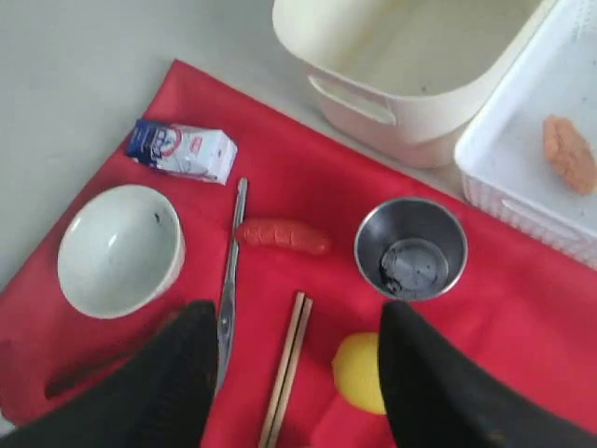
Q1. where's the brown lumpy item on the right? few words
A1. in the white bin

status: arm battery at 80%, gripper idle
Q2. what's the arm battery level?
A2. The arm battery is at 80%.

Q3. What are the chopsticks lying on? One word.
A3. cloth

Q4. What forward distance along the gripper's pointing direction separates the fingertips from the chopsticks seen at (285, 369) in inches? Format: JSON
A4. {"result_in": 8.8}

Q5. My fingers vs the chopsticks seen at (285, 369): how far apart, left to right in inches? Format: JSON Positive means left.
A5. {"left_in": 0.3}

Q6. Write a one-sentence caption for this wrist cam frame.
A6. A gripper hovers over a red cloth with scattered kitchen items and toy food, with white bins at the edge.

